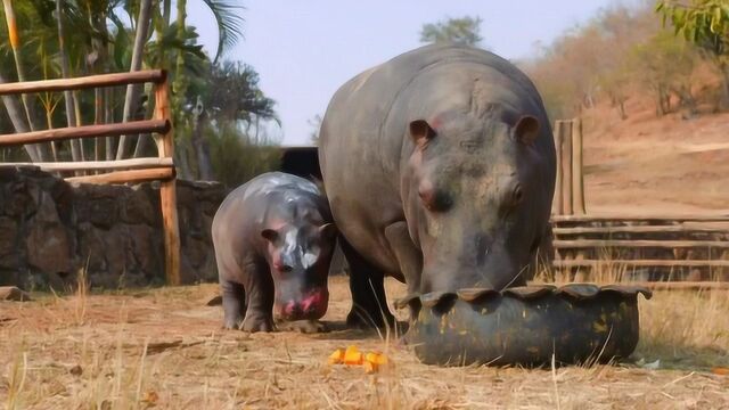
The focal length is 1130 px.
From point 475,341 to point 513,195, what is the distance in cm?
63

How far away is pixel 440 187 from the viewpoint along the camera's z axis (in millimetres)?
4297

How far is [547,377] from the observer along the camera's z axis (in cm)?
373

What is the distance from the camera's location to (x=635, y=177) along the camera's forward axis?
29.1 metres

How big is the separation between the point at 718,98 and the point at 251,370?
3382 cm

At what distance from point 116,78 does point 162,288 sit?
1.99 m

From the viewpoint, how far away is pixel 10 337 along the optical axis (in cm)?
488

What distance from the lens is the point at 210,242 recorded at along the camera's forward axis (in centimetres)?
1155

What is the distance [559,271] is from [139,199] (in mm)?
4270

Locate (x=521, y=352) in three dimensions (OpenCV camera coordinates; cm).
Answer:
(54, 51, 391)

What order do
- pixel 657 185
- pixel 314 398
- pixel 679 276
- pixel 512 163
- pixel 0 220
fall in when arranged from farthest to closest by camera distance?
pixel 657 185 > pixel 679 276 > pixel 0 220 > pixel 512 163 > pixel 314 398

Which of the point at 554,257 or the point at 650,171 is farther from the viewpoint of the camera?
the point at 650,171

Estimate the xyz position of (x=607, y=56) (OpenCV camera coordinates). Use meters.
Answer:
(10.48, -6.40, 48.66)

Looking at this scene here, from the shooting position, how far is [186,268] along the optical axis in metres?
11.0

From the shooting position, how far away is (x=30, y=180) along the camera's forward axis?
941 centimetres

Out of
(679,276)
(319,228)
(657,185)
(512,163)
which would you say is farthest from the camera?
(657,185)

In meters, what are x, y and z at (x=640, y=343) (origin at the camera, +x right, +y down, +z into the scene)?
(1.20, 0.60, 4.90)

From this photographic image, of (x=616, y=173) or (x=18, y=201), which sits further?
(x=616, y=173)

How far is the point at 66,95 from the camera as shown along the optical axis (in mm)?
15938

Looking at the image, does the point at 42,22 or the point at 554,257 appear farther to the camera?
the point at 42,22

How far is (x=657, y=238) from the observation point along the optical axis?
12812 millimetres

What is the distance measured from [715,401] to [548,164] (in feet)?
4.88

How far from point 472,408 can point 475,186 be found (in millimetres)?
1268
